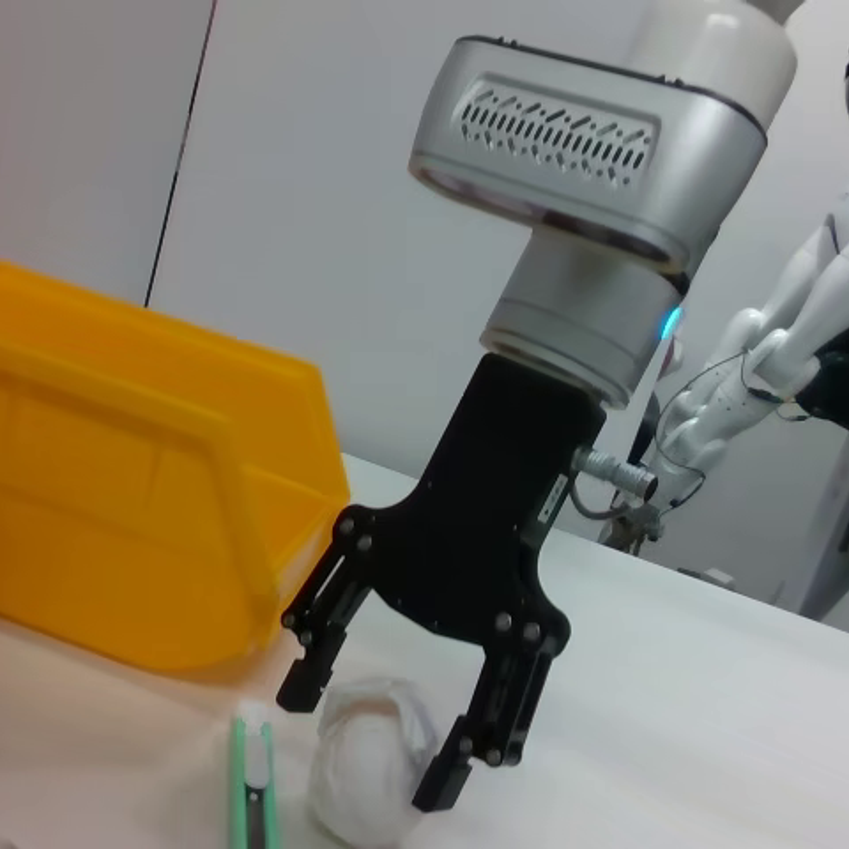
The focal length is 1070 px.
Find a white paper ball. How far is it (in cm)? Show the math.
Location: (368, 764)
Opposite edges: (318, 746), (423, 775)
Span in pixels = √((423 - 318)² + (775 - 746)²) = 109 px
True span ≈ 3.9 cm
Distance from the camera = focal length × true span / span in pixels = 1070 × 3.9 / 109 = 38.3 cm
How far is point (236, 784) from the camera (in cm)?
38.1
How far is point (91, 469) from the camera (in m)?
0.427
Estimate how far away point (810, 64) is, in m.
2.244
